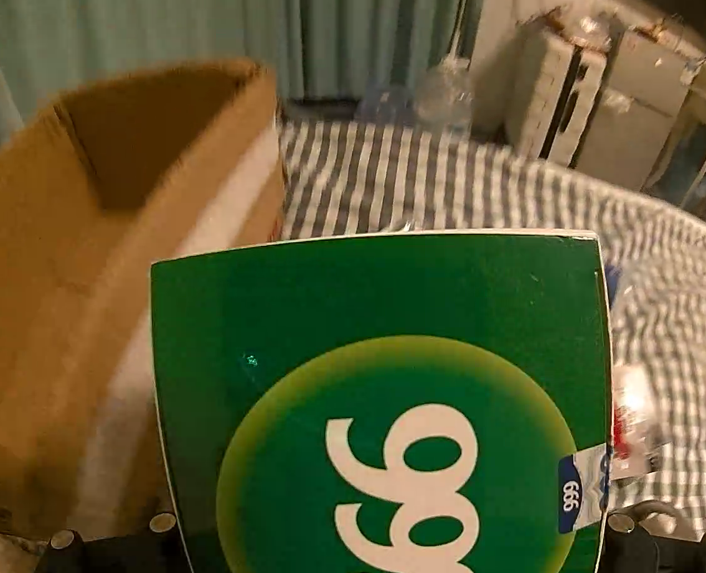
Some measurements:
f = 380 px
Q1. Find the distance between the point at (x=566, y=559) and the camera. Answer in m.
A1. Approximately 0.050 m

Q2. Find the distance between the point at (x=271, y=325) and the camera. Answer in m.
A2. Approximately 0.064 m

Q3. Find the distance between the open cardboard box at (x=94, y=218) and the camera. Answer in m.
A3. Approximately 0.297 m

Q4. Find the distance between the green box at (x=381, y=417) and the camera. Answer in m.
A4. Approximately 0.059 m

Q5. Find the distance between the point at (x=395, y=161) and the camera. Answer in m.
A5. Approximately 0.374 m

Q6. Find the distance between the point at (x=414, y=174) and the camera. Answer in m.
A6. Approximately 0.367 m

